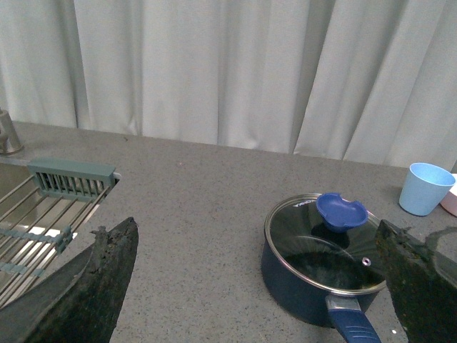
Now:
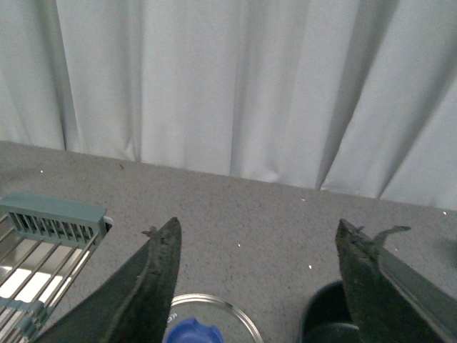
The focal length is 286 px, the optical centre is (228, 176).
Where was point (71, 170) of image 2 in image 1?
[83, 142]
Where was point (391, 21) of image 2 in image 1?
[334, 9]
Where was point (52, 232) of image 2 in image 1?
[70, 190]
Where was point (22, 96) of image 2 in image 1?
[42, 81]
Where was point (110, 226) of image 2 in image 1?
[118, 180]
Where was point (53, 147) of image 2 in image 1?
[67, 126]
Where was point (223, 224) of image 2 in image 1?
[210, 176]
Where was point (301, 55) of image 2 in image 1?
[268, 38]
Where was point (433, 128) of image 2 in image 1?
[377, 95]
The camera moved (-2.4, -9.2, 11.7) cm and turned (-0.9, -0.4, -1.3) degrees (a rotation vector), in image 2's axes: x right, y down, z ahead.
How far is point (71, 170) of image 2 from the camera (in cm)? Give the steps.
Same point in image 1: (83, 142)
Lens distortion: small
With the camera's turn undone = (83, 142) rotated by (0.9, 0.4, 1.3) degrees = (86, 134)
Disparity in y = 134 − 170 = -36 px
Pixels from centre = 134 − 176 = -42 px
Depth = (focal length × move down − pixels from centre × move ahead) / disparity = (286 × (-9.2) − (-42) × 11.7) / (-36) = (-2631.2 − (-491.4)) / (-36) = -2139.8 / (-36) = 59.4 cm
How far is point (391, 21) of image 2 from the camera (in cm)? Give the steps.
Same point in image 1: (334, 9)
Lens distortion: small
With the camera's turn undone = (334, 9) rotated by (0.9, 0.4, 1.3) degrees = (341, 5)
Disparity in x = 341 − 391 = -50 px
Pixels from centre = 341 − 228 = 113 px
Depth = (focal length × move right − pixels from centre × move ahead) / disparity = (286 × (-2.4) − 113 × 11.7) / (-50) = (-686.4 − 1322.1) / (-50) = -2008.5 / (-50) = 40.2 cm
